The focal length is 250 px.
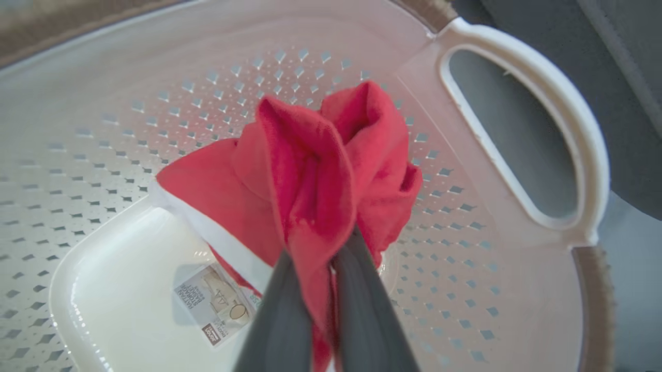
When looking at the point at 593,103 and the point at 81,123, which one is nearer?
the point at 81,123

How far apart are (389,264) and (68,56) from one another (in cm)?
22.9

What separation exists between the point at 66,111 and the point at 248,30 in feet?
0.276

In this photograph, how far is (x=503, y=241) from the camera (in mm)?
133

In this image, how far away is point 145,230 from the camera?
20.5 cm

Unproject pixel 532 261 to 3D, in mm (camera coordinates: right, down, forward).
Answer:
(99, 41, 122)

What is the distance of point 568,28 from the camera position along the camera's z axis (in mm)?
203

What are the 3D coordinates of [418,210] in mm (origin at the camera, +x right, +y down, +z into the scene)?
(60, 21, 175)

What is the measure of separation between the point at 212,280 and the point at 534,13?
37.4 centimetres

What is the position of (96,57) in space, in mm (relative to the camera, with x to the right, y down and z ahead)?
(-89, -47, 90)

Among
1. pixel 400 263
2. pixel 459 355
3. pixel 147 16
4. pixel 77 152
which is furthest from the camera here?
pixel 400 263

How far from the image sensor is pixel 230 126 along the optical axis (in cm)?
17.7

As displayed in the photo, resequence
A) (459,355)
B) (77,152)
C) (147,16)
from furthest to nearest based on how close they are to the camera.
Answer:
(459,355) → (77,152) → (147,16)

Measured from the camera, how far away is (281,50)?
0.134 meters

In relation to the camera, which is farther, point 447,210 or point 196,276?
point 196,276

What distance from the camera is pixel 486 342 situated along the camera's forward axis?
0.138 m

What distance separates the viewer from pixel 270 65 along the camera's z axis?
14.2 centimetres

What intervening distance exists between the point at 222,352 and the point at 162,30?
23.5 cm

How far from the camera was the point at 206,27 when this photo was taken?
106 millimetres

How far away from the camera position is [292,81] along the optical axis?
6.16 inches

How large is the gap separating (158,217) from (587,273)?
27.7 centimetres

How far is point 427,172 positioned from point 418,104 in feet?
0.142

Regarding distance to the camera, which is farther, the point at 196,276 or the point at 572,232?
the point at 196,276
